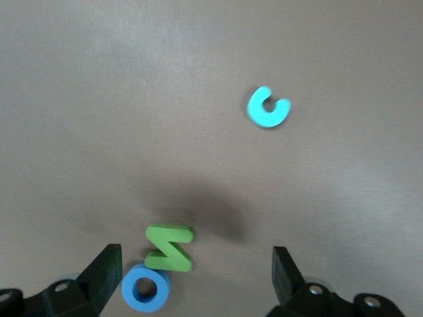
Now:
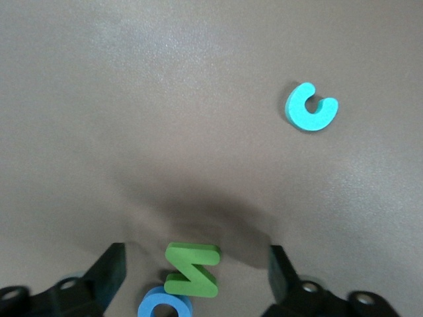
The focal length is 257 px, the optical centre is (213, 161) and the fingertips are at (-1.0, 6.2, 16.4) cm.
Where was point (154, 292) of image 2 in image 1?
[136, 267]
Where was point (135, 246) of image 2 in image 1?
[121, 228]
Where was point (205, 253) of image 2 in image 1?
[180, 231]
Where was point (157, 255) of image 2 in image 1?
[140, 234]
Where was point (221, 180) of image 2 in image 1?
[195, 170]
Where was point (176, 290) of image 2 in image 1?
[155, 265]
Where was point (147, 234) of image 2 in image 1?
[131, 216]
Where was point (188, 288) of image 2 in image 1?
[165, 263]
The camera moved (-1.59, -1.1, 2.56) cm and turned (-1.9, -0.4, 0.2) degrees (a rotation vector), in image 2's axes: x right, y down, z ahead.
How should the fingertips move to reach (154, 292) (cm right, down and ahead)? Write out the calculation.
In image 1: (136, 267)
Lens distortion: small
Corrected for the turn = (136, 267) rotated by (1.9, 0.4, -0.2) degrees = (139, 257)
Disparity in y = 257 - 292 = -35 px
Pixels from centre = 257 - 161 = 96 px
Depth = (focal length * move down - pixels from centre * move ahead) / disparity = (257 * (-1.1) - 96 * 2.56) / (-35) = (-282.7 - 245.76) / (-35) = -528.46 / (-35) = 15.1 cm
Right of the camera = (x - centre x) * depth / focal length = (154 - 213) * 15.1 / 257 = -3.5 cm
Down from the camera = (y - centre y) * depth / focal length = (292 - 161) * 15.1 / 257 = 7.7 cm
Offset = (right, down, depth) - fingertips = (-3.5, 7.7, 15.1) - (-1.0, 6.2, 16.4) = (-2.5, 1.5, -1.3) cm
Would closing now pinch that exact spot? maybe
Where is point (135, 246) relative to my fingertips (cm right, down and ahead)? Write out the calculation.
In image 1: (121, 228)
Lens distortion: small
Corrected for the turn = (121, 228) rotated by (1.9, 0.4, -0.2) degrees = (124, 219)
Disparity in y = 219 - 246 = -27 px
Pixels from centre = 219 - 161 = 58 px
Depth = (focal length * move down - pixels from centre * move ahead) / disparity = (257 * (-1.1) - 58 * 2.56) / (-27) = (-282.7 - 148.48) / (-27) = -431.18 / (-27) = 16.0 cm
Right of the camera = (x - centre x) * depth / focal length = (135 - 213) * 16.0 / 257 = -4.9 cm
Down from the camera = (y - centre y) * depth / focal length = (246 - 161) * 16.0 / 257 = 5.3 cm
Offset = (right, down, depth) - fingertips = (-4.9, 5.3, 16.0) - (-1.0, 6.2, 16.4) = (-3.9, -0.9, -0.4) cm
Would closing now pinch that exact spot? maybe
